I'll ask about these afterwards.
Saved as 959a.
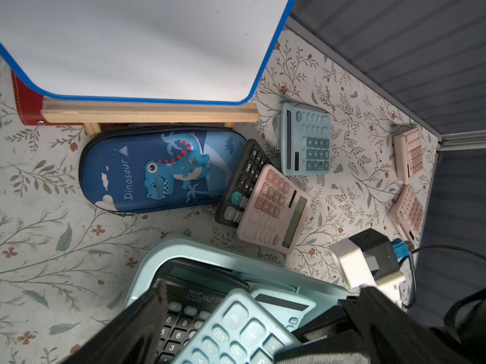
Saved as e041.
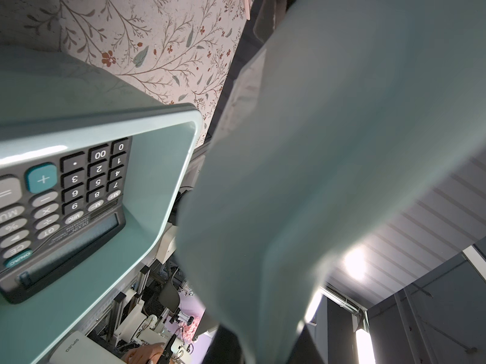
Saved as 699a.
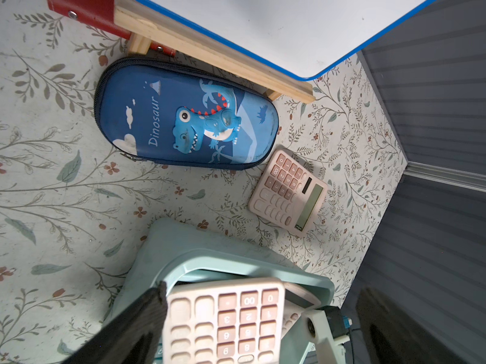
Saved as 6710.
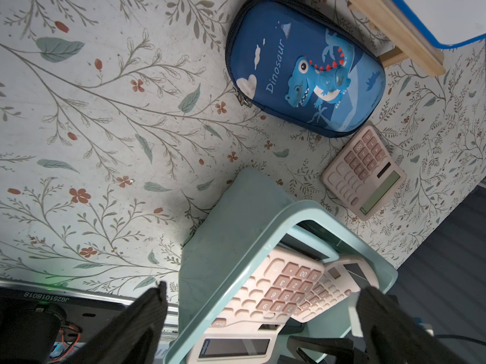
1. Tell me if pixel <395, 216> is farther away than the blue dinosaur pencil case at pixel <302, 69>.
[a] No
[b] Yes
[b] Yes
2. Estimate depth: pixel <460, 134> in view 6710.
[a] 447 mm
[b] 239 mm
[a] 447 mm
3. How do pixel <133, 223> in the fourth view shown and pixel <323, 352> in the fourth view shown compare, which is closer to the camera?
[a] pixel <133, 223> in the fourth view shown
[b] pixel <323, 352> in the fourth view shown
[b] pixel <323, 352> in the fourth view shown
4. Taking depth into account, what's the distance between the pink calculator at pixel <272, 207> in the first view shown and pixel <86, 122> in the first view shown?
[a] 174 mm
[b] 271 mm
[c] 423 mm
[b] 271 mm
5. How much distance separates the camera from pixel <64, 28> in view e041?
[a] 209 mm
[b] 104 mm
[a] 209 mm
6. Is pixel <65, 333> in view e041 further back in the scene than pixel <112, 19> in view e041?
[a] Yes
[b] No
[b] No
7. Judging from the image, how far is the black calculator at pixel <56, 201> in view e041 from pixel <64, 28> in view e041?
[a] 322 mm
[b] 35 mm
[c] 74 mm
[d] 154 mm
[d] 154 mm
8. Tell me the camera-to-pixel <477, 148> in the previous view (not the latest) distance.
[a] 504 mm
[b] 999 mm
[a] 504 mm
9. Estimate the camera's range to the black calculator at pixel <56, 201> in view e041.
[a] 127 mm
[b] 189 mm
[b] 189 mm
